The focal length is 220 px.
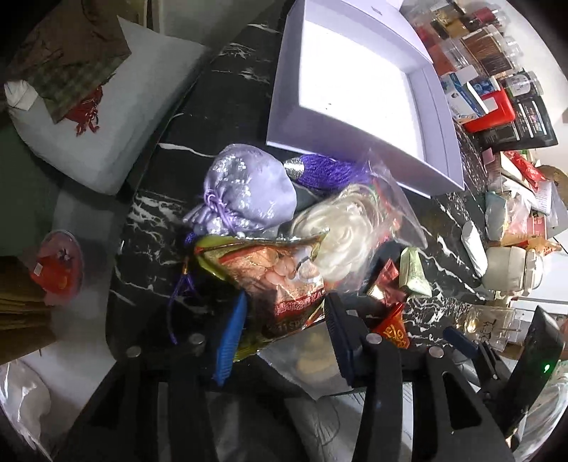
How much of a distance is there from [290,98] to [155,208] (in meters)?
0.119

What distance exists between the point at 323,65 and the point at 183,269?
0.243m

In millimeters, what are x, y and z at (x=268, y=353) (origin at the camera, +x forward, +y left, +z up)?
(155, 12, -89)

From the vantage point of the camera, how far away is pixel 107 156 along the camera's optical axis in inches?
13.05

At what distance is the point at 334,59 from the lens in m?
0.185

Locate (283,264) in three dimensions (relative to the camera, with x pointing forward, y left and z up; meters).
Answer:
(0.118, 0.000, -0.013)

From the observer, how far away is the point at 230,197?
11.8cm

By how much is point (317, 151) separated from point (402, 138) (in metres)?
0.138

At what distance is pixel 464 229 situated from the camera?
0.276 meters

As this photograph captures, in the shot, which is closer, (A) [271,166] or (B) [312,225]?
(A) [271,166]

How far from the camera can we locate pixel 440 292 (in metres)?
0.253

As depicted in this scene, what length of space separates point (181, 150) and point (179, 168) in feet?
0.049

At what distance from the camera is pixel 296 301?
0.368 ft

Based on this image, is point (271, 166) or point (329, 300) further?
point (271, 166)

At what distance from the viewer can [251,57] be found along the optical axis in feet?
0.513

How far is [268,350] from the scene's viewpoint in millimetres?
155

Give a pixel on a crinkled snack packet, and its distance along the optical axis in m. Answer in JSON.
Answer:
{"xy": [284, 284], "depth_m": 0.114}

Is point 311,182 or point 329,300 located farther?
point 311,182
